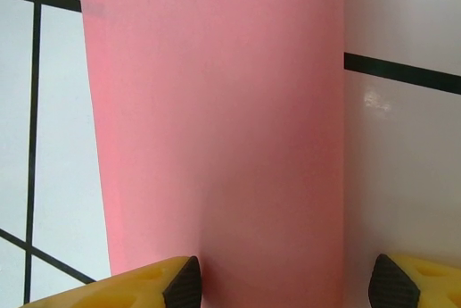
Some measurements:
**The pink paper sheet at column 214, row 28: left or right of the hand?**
left

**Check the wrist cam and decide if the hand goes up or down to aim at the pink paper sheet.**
up

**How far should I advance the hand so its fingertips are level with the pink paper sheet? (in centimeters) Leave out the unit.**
3.1

